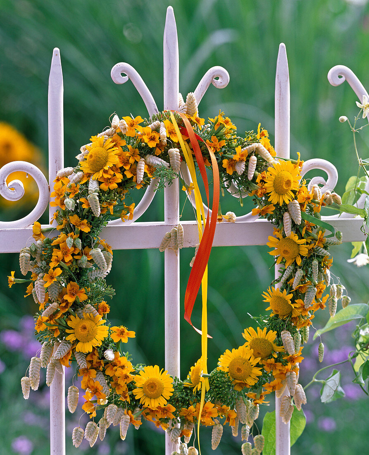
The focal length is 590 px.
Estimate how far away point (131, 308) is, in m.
0.78
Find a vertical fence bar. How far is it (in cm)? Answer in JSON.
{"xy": [55, 121], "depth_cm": 53.4}
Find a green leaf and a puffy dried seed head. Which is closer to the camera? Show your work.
Green leaf: pixel (296, 425), depth ≈ 60.5 cm
Puffy dried seed head: pixel (34, 372), depth ≈ 49.8 cm
Comparison: 49.8 < 60.5
Closer to the camera: puffy dried seed head
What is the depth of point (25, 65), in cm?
79.5
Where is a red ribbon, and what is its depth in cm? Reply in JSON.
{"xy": [208, 225], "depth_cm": 52.3}
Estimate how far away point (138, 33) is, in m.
0.78
